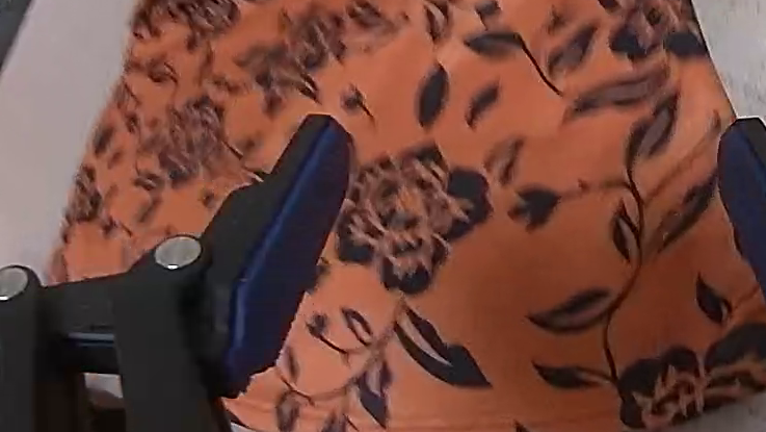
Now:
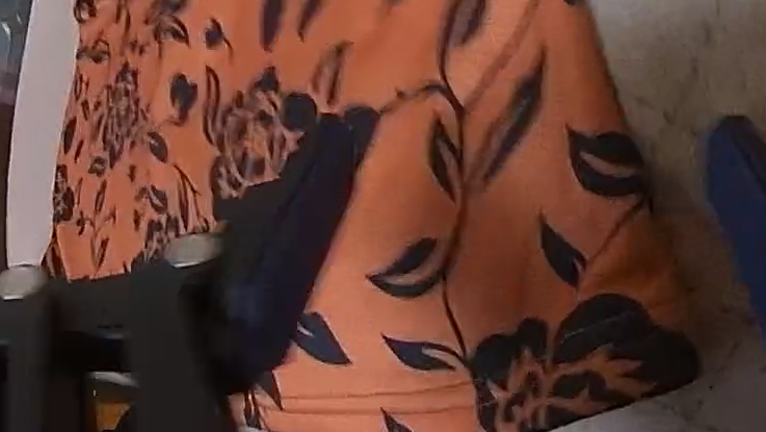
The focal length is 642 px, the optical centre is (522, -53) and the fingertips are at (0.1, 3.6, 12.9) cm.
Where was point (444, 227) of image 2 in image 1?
[618, 281]
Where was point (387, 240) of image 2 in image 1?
[555, 290]
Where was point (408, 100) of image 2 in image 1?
[592, 190]
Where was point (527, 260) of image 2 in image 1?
[679, 307]
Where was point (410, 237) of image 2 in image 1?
[580, 288]
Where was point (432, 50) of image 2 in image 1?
[619, 158]
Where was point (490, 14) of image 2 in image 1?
[674, 139]
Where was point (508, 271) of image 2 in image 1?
[662, 314]
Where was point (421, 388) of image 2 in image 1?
[558, 404]
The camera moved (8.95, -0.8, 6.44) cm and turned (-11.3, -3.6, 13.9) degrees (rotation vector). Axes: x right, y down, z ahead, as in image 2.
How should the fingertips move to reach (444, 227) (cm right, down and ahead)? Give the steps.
Match in image 1: (618, 281)
Lens distortion: too large to triangulate
Depth ≈ 15.1 cm
Right of the camera ≈ -2.0 cm
Down from the camera ≈ 7.1 cm
From the fingertips = (right, down, depth) − fingertips = (-2.0, 7.1, 15.1) − (0.1, 3.6, 12.9) = (-2.1, 3.5, 2.2) cm
Would the fingertips close on that exact spot? no
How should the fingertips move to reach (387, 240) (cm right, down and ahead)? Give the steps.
Match in image 1: (555, 290)
Lens distortion: too large to triangulate
Depth ≈ 16.1 cm
Right of the camera ≈ -3.7 cm
Down from the camera ≈ 8.1 cm
From the fingertips = (right, down, depth) − fingertips = (-3.7, 8.1, 16.1) − (0.1, 3.6, 12.9) = (-3.8, 4.5, 3.2) cm
Would the fingertips close on that exact spot? no
